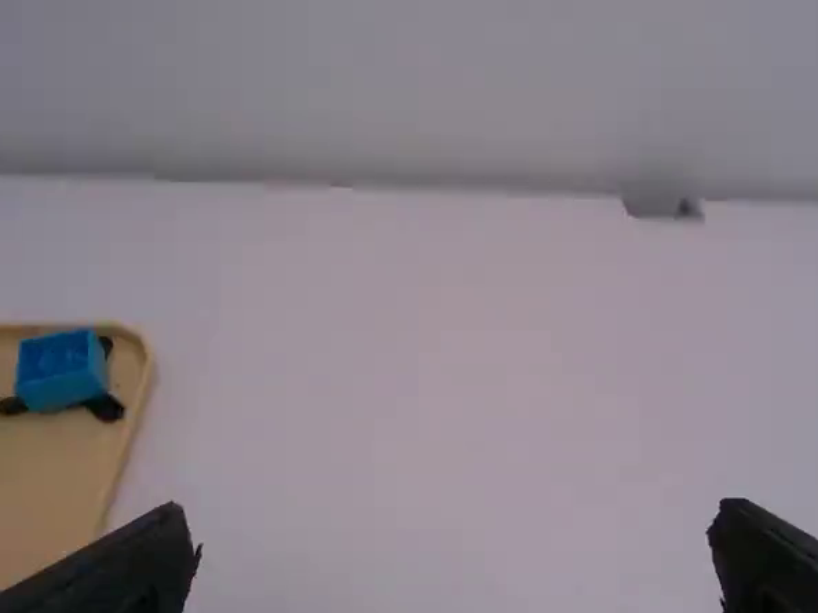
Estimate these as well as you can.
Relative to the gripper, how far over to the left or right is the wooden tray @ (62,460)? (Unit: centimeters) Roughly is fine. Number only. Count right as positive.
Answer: -19
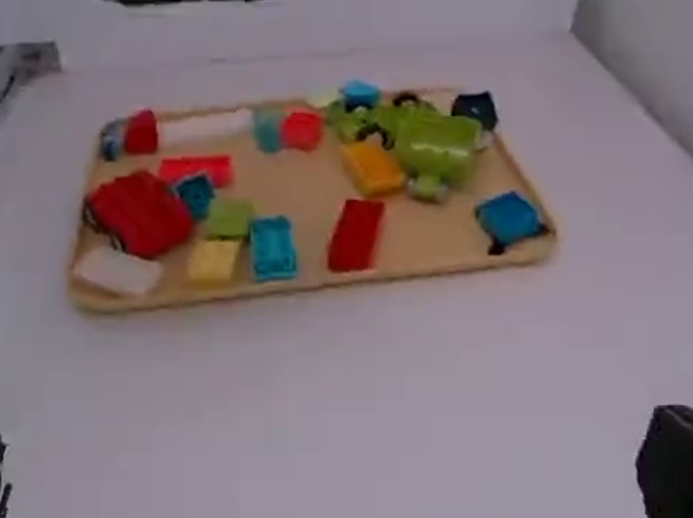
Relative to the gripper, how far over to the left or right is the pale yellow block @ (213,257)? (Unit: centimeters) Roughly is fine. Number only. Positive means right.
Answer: -8
